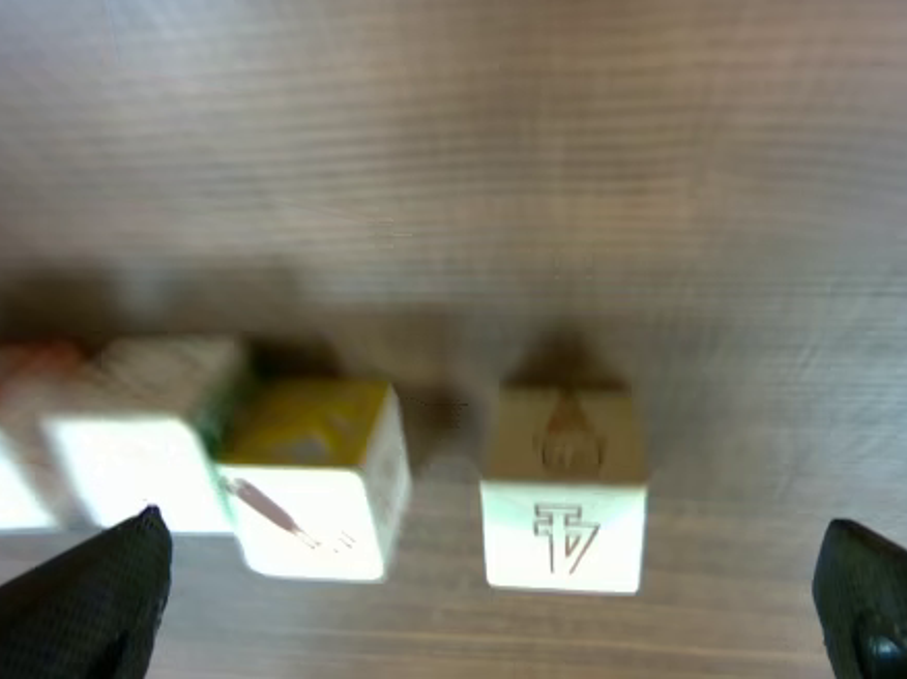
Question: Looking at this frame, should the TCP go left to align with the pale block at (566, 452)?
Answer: No

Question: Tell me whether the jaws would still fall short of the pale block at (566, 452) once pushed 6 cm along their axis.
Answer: No

